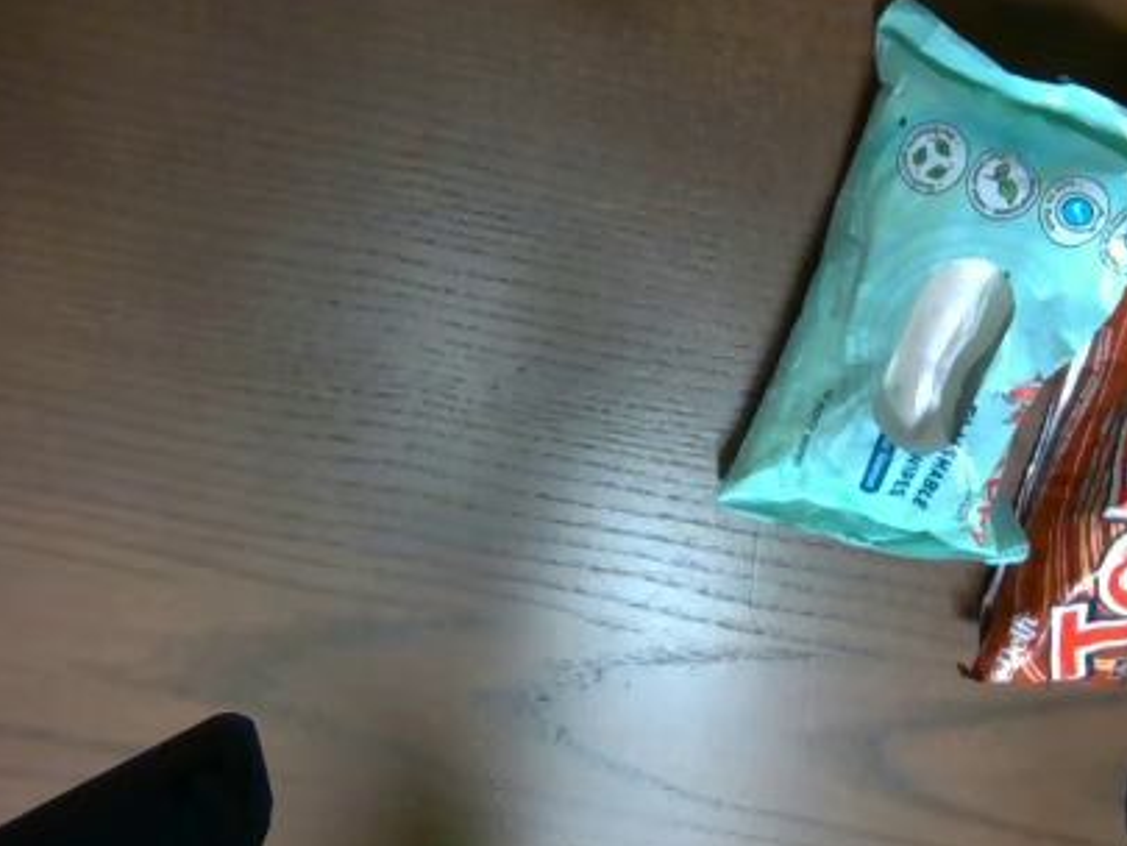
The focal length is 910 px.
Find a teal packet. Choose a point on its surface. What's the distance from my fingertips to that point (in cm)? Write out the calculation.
Where the fingertips would meet: pixel (687, 767), depth ≈ 9.5 cm
Teal packet: pixel (1028, 196), depth ≈ 17.9 cm
Forward = object depth − fingertip depth = 17.9 − 9.5 = 8.4 cm
Right of the fingertips ≈ 6.7 cm
Down from the fingertips ≈ -8.4 cm
Straight-line distance = √(forward² + right² + down²) = √(8.4² + 6.7² + (-8.4)²) = 13.6 cm
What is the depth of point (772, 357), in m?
0.234
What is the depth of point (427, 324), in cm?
22.7
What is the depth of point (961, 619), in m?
0.277
